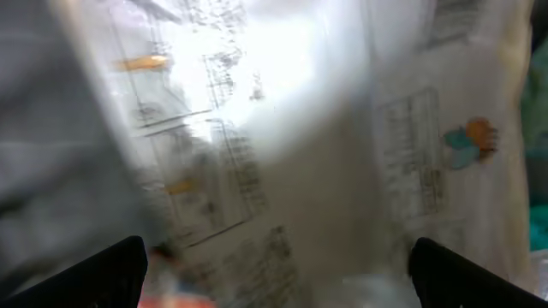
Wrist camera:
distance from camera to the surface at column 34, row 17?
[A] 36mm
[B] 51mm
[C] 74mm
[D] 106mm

[D] 106mm

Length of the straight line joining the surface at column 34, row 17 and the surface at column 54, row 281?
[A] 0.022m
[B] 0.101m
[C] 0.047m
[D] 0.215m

[B] 0.101m

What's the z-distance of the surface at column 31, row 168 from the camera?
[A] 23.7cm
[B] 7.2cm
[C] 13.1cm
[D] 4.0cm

[C] 13.1cm

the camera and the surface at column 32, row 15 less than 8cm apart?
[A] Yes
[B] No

[B] No

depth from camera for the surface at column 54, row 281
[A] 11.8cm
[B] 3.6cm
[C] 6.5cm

[C] 6.5cm

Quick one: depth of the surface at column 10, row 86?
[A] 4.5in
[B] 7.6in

[A] 4.5in

